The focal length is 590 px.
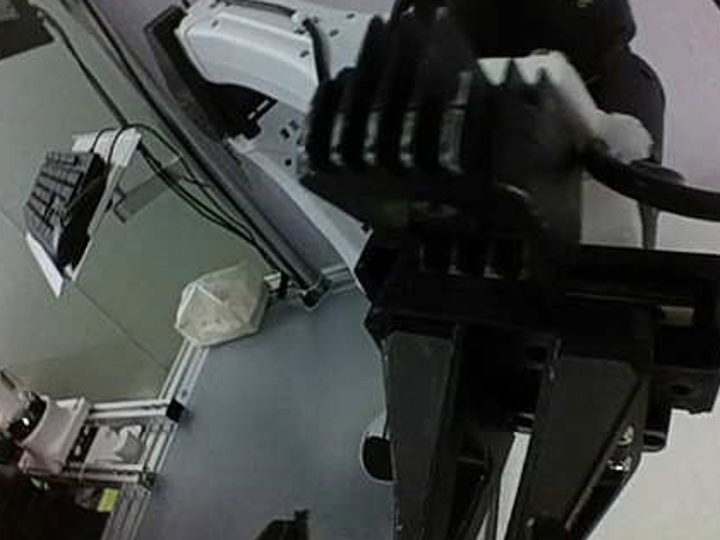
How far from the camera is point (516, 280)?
0.142 m

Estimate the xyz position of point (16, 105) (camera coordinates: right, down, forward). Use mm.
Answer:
(-877, -399, 1286)

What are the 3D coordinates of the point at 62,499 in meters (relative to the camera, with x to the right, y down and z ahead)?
(-0.519, 0.397, 0.888)

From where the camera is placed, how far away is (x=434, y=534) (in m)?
0.123

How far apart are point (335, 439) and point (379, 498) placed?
10.8 centimetres

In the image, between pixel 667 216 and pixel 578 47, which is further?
pixel 667 216

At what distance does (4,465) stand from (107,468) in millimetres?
277

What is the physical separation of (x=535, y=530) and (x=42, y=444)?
1.058m

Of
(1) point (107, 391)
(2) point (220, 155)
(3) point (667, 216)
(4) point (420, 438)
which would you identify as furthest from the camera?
(1) point (107, 391)

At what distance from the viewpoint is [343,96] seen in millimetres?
77

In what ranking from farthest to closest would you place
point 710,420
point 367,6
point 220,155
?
point 220,155 → point 367,6 → point 710,420

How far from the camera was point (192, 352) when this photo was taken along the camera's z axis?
96.1cm

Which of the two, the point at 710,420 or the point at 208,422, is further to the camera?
the point at 208,422

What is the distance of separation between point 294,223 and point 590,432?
2.368 feet

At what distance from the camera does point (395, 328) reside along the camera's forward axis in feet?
0.489

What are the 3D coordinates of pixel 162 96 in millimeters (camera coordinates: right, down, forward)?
(-251, -213, 693)

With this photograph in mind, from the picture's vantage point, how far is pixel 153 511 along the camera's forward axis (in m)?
0.748

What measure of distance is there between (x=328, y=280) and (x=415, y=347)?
733mm

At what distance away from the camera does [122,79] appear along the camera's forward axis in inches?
27.28

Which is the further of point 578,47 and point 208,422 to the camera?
point 208,422

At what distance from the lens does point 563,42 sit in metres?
0.150

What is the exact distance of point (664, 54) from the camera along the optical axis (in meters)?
0.511

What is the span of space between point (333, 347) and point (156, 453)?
31.8 centimetres
